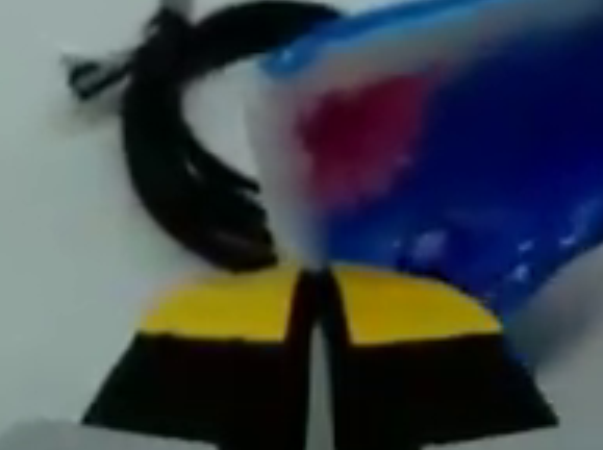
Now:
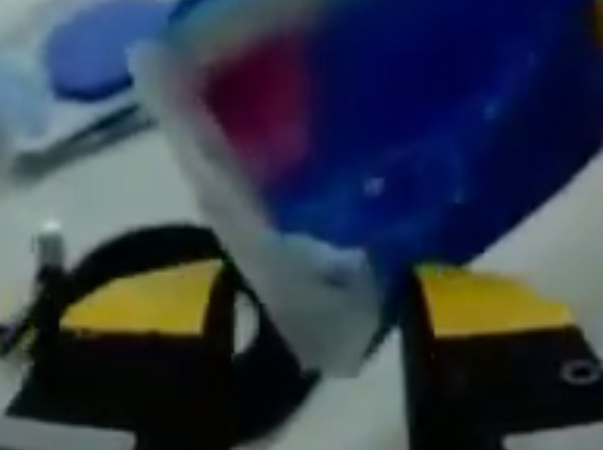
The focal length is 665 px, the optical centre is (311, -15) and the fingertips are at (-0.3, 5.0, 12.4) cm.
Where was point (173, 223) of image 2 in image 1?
[317, 4]
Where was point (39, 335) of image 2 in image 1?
[139, 87]
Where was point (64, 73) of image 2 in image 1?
out of view
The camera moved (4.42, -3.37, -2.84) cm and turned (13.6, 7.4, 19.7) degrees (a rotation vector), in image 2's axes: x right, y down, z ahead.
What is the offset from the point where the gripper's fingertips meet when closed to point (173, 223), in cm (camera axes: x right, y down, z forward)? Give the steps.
Match in image 1: (317, 4)
Lens distortion: too large to triangulate
Estimated depth ≈ 26.8 cm
Right of the camera ≈ -5.9 cm
Down from the camera ≈ 10.2 cm
Offset = (right, down, depth) - fingertips = (-5.9, 10.2, 26.8) - (-0.3, 5.0, 12.4) = (-5.6, 5.2, 14.4) cm
Would the fingertips close on that exact spot? no
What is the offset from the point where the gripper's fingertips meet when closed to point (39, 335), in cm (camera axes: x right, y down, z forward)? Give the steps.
Match in image 1: (139, 87)
Lens distortion: too large to triangulate
Estimated depth ≈ 21.1 cm
Right of the camera ≈ -10.3 cm
Down from the camera ≈ 13.3 cm
Offset = (right, down, depth) - fingertips = (-10.3, 13.3, 21.1) - (-0.3, 5.0, 12.4) = (-10.0, 8.3, 8.7) cm
Would the fingertips close on that exact spot? no
